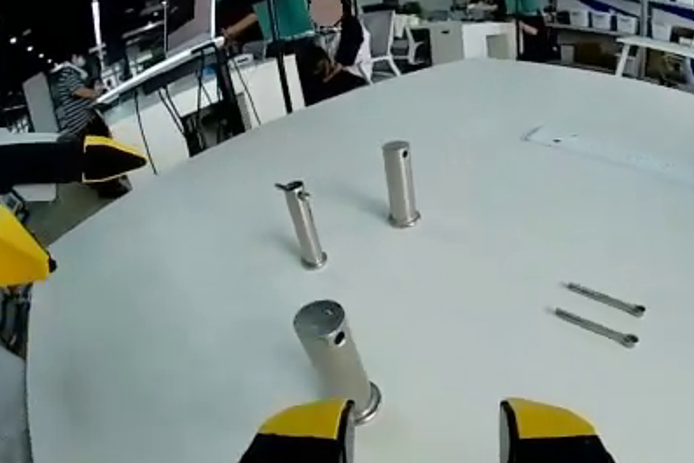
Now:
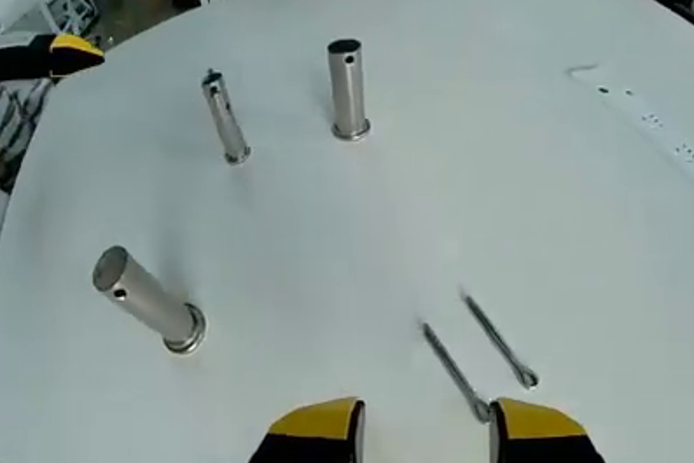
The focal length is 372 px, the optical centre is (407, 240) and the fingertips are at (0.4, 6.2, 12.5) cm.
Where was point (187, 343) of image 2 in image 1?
[364, 414]
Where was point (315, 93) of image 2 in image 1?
[358, 200]
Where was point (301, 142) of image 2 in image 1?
[368, 236]
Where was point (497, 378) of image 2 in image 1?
[622, 319]
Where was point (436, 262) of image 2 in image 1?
[532, 274]
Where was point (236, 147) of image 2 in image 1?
[315, 253]
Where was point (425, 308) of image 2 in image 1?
[547, 301]
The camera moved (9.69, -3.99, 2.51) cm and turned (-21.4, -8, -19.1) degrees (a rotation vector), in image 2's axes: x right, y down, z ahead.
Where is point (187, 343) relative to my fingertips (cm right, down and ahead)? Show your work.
Match in image 1: (364, 414)
Lens distortion: too large to triangulate
Depth ≈ 15.1 cm
Right of the camera ≈ -10.5 cm
Down from the camera ≈ 4.9 cm
From the fingertips = (right, down, depth) - fingertips = (-10.5, 4.9, 15.1) - (0.4, 6.2, 12.5) = (-10.9, -1.3, 2.6) cm
Between the fingers? no
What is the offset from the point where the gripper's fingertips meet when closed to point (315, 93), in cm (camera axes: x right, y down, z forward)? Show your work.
Match in image 1: (358, 200)
Lens distortion: small
Without the rotation = (358, 200) rotated by (21.4, 8, 19.1) degrees = (450, 42)
Disparity in x = 450 - 315 = 135 px
Pixels from centre = 450 - 407 = 43 px
Depth = (focal length · move right - pixels from centre · move ahead) / disparity = (372 · 9.69 - 43 · 2.51) / 135 = (3604.68 - 107.93) / 135 = 3496.75 / 135 = 25.9 cm
Right of the camera ≈ -6.9 cm
Down from the camera ≈ -11.1 cm
From the fingertips = (right, down, depth) - fingertips = (-6.9, -11.1, 25.9) - (0.4, 6.2, 12.5) = (-7.3, -17.3, 13.4) cm
Between the fingers? no
